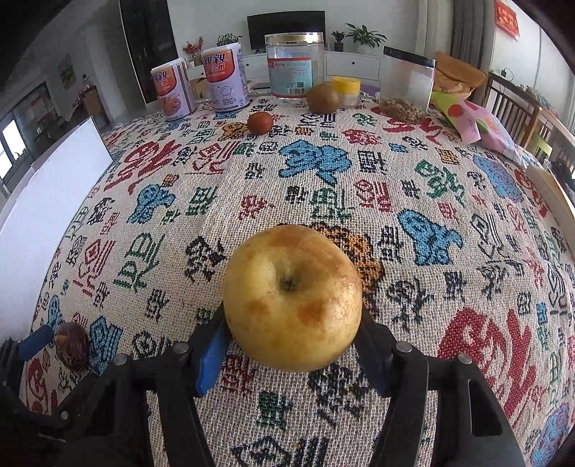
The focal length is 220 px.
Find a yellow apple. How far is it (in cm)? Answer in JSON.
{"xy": [292, 289], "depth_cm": 8.2}
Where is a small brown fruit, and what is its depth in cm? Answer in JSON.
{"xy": [260, 122], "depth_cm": 22.9}
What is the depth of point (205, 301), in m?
0.13
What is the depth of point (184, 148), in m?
0.25
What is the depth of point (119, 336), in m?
0.12
